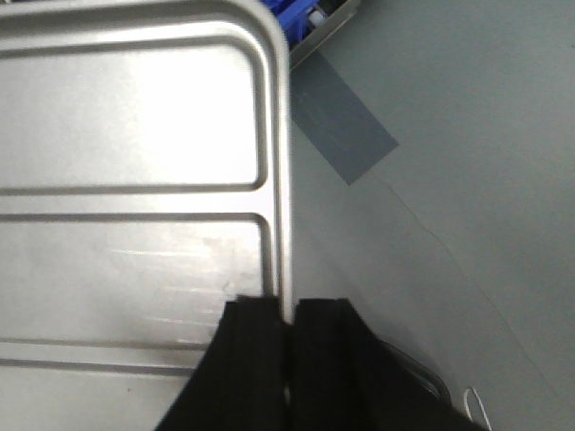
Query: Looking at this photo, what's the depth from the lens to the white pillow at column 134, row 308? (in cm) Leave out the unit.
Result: not visible
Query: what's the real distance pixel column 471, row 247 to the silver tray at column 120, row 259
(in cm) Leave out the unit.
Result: 95.1
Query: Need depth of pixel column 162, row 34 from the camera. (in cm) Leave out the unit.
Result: 11.6
